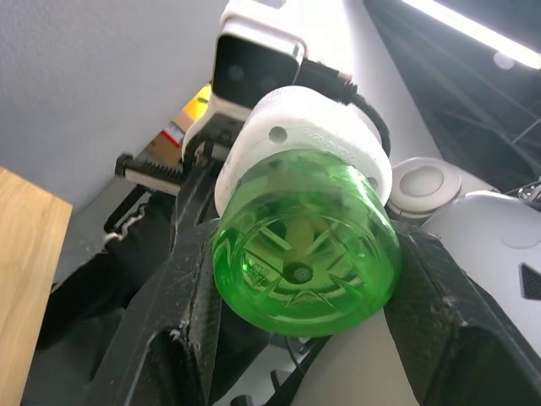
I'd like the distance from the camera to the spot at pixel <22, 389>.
294 mm
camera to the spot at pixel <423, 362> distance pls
67 mm
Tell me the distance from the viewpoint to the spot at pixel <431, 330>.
65 mm
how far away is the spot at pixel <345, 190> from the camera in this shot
72 mm
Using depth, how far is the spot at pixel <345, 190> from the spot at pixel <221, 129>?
122 mm
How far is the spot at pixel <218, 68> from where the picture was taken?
162 mm
